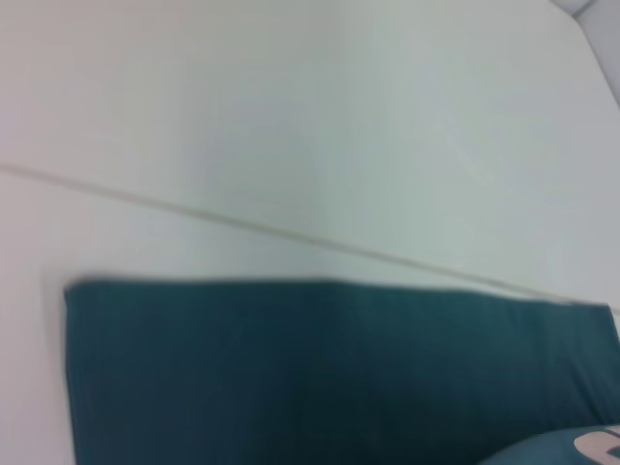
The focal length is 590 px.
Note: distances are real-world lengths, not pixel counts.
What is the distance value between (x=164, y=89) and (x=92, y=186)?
99mm

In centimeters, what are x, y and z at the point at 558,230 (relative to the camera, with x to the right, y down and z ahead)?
(27.2, -0.7, 63.5)

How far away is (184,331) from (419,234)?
0.788 ft

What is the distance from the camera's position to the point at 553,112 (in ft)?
2.54

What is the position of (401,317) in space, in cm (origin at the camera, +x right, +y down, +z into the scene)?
(7.1, 5.9, 42.9)

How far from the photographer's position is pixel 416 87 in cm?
59.9

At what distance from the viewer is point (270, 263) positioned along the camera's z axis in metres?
0.38

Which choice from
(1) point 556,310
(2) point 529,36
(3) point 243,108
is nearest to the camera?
(3) point 243,108

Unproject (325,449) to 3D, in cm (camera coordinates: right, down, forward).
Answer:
(1.2, 12.2, 34.0)

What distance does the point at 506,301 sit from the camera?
1.684ft

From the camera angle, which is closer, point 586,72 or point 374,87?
point 374,87

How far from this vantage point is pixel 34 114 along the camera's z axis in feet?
1.10

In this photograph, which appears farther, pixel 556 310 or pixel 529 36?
pixel 529 36

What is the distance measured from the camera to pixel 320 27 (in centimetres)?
54.5

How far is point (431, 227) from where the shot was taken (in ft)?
1.66

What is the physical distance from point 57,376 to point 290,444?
12.8 cm

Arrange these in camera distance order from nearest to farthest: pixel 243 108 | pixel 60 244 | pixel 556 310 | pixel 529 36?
pixel 60 244 → pixel 243 108 → pixel 556 310 → pixel 529 36

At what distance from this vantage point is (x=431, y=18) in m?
0.69

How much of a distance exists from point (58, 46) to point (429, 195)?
0.32 meters

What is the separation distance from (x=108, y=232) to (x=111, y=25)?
0.515 ft

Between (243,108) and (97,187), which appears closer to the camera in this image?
(97,187)

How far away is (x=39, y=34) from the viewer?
0.36 m

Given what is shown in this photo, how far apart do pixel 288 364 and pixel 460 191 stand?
28.5 cm
